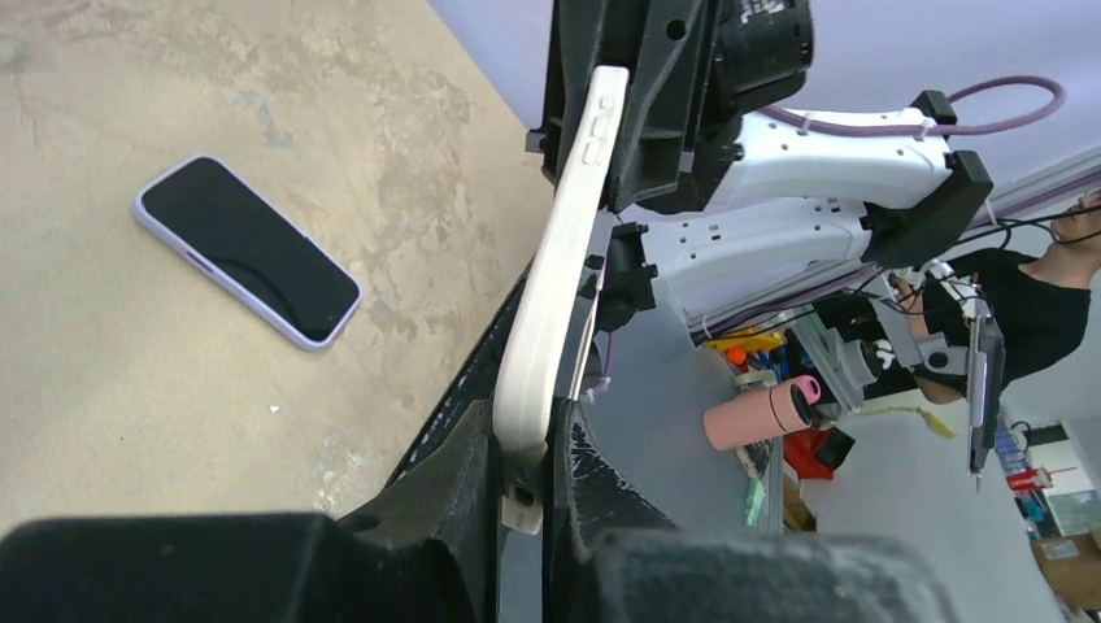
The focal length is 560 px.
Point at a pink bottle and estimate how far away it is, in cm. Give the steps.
Position in the image: (766, 414)
Endpoints: (757, 390), (771, 437)
Size in pixels = √((771 - 757)² + (437 - 390)²) = 49 px
Physical size ≈ 6.6 cm
Distance from the camera = focal length × physical size / size in pixels = 560 × 6.6 / 49 = 75.4 cm
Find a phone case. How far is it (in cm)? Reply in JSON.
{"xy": [151, 223], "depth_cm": 35.0}
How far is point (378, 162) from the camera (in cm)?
53.0
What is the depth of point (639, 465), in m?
0.658
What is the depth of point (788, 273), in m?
0.822
